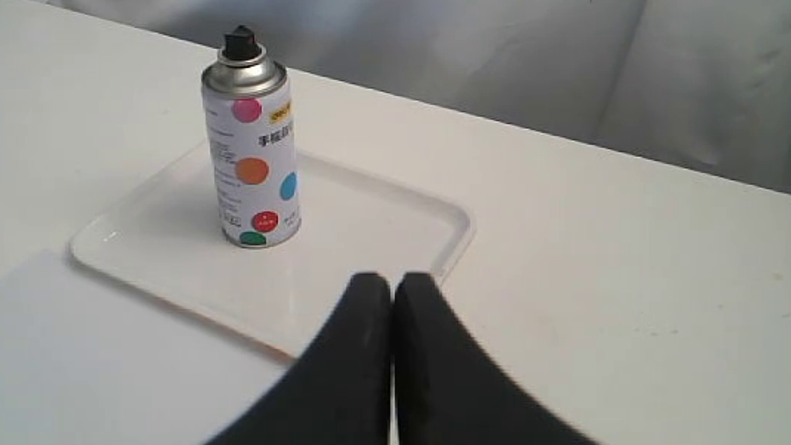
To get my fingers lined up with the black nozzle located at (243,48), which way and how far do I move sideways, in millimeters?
left 86
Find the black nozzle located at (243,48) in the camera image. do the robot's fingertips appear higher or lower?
lower
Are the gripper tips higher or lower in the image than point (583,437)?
higher
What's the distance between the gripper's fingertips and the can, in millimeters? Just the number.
359
